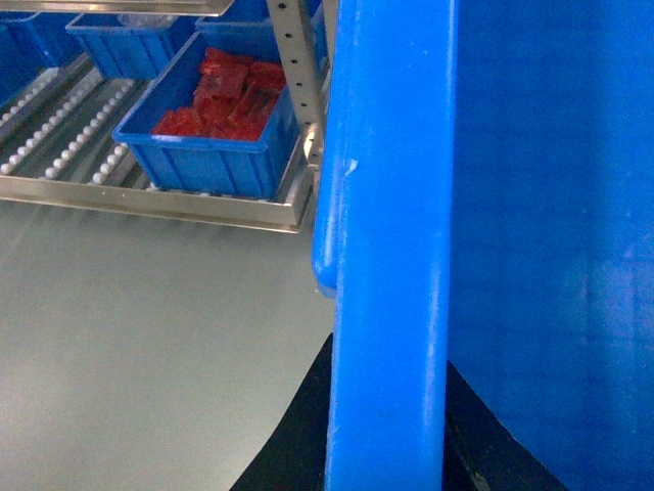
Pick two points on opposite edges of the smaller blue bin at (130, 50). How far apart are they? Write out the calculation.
Real size: about 17.0 cm
Edges: (129, 78), (131, 28)
Size in pixels = sqrt((131 - 129)^2 + (78 - 28)^2) = 50 px
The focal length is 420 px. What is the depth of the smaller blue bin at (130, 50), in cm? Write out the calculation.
Depth = focal length * real size / size in pixels = 420 * 17.0 / 50 = 142.8 cm
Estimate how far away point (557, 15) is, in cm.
23.0
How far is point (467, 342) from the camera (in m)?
0.21
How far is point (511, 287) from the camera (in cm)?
20.8
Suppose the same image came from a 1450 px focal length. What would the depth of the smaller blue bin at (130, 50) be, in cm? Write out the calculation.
Depth = focal length * real size / size in pixels = 1450 * 17.0 / 50 = 493.0 cm
